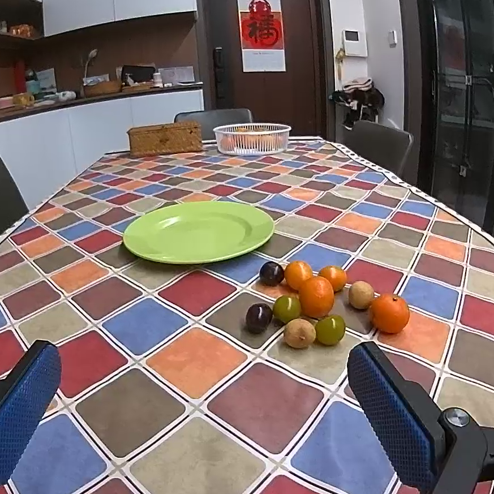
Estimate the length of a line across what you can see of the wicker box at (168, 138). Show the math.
Physical span ≈ 24.9 cm
Edges: (129, 142), (201, 135)
Span in the image = √((201 - 129)² + (142 - 135)²) = 72 px
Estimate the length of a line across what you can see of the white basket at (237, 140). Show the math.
Physical span ≈ 23.5 cm
Edges: (216, 140), (288, 138)
Span in the image = √((288 - 216)² + (140 - 138)²) = 72 px
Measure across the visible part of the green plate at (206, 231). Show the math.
Physical span ≈ 21.5 cm
Edges: (123, 238), (273, 227)
Span in the image = √((273 - 123)² + (238 - 227)²) = 150 px
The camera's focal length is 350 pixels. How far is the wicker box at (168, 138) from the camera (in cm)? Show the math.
Depth = focal length · physical span / span in the image = 350 · 24.9 / 72 = 121.0 cm
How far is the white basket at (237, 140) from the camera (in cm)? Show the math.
Depth = focal length · physical span / span in the image = 350 · 23.5 / 72 = 114.2 cm
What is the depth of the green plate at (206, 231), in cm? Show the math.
Depth = focal length · physical span / span in the image = 350 · 21.5 / 150 = 50.2 cm
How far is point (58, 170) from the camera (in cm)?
190.3
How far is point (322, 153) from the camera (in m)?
1.063
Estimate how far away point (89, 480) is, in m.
0.185
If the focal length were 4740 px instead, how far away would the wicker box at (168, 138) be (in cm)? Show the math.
Depth = focal length · physical span / span in the image = 4740 · 24.9 / 72 = 1639.2 cm
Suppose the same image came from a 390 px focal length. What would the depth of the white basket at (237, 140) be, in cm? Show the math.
Depth = focal length · physical span / span in the image = 390 · 23.5 / 72 = 127.3 cm
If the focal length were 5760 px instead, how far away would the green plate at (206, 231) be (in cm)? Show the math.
Depth = focal length · physical span / span in the image = 5760 · 21.5 / 150 = 825.6 cm
